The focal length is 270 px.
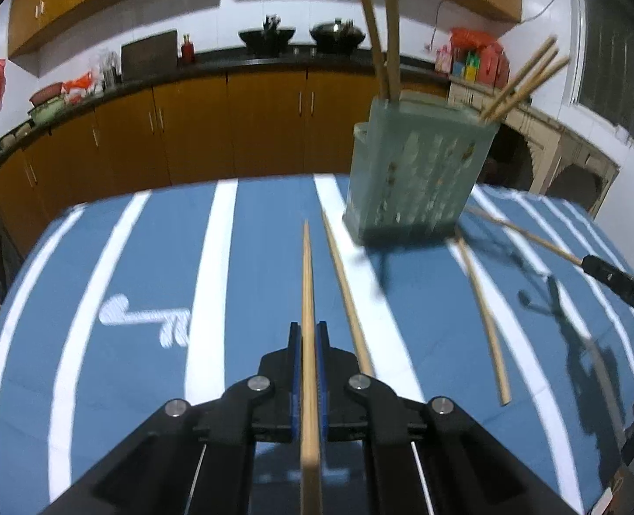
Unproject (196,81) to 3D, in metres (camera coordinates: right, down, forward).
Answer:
(-0.559, -0.844, 0.979)

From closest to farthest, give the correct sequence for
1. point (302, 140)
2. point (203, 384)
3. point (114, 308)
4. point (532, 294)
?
point (203, 384) < point (114, 308) < point (532, 294) < point (302, 140)

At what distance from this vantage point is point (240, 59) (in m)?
1.05

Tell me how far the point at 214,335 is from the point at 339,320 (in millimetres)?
97

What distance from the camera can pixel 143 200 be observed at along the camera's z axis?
0.32m

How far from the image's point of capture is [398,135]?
0.19 metres

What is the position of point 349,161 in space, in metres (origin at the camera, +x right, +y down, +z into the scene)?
(0.188, -0.550, 1.458)

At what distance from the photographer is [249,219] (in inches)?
11.46

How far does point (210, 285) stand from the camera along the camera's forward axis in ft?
0.73

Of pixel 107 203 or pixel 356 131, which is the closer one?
pixel 356 131

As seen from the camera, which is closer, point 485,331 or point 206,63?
point 485,331

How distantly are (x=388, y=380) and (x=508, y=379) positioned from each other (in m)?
0.11

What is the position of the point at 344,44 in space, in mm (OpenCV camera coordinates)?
(163, -1190, 1144)

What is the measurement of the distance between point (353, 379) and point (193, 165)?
1.50 m

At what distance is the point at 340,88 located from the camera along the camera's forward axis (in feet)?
3.76

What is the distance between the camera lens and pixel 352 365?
82 millimetres

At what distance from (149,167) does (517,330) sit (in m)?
1.63

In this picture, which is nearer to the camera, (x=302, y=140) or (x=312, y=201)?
(x=312, y=201)

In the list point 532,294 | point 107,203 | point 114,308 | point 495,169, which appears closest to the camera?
point 114,308

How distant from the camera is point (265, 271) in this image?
0.780 ft

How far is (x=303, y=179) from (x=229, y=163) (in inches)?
45.19

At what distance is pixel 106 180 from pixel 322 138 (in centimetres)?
129.2

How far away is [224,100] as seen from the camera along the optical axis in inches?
42.85
